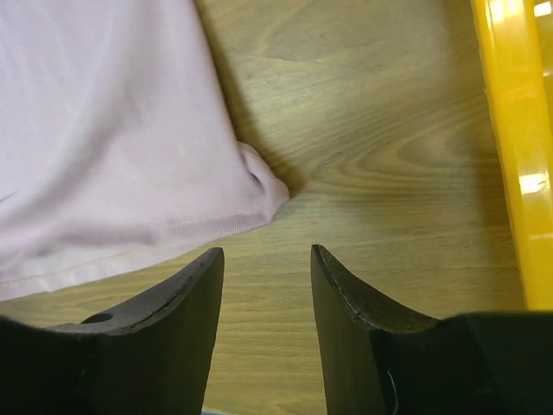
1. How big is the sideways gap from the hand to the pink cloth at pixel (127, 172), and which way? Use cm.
Roughly 10.1 centimeters left.
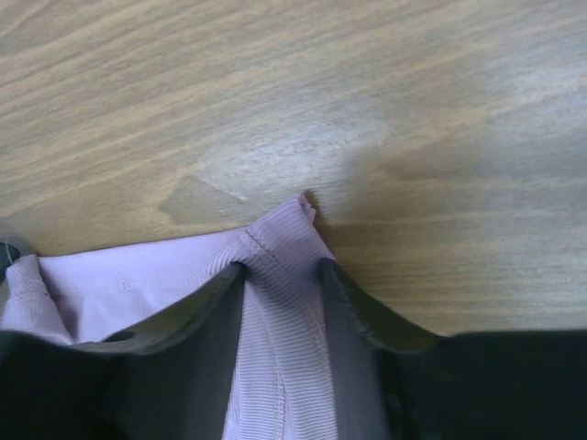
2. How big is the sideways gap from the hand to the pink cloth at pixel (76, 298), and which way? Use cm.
Roughly 12.3 centimeters left.
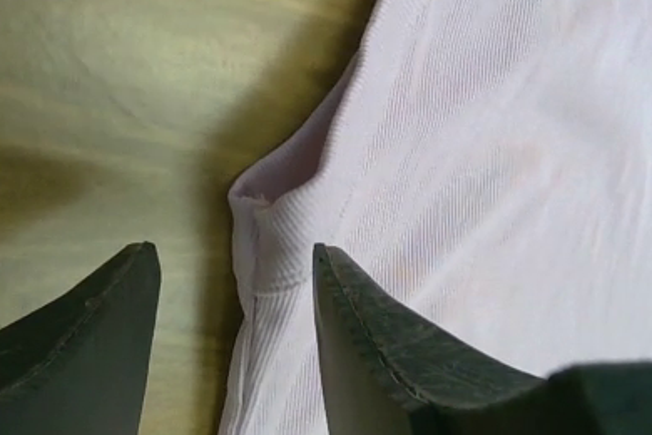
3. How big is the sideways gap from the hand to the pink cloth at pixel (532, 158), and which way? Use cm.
Roughly 11.7 centimeters right.
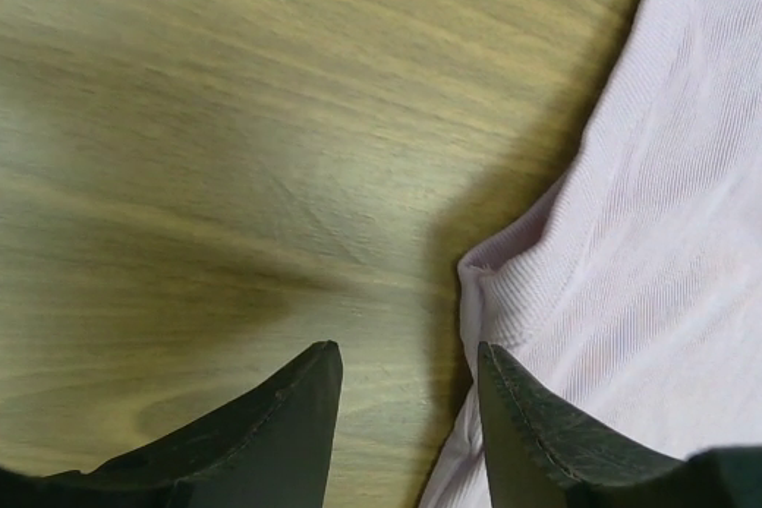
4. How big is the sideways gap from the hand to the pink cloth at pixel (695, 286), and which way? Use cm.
Roughly 12.0 centimeters right.
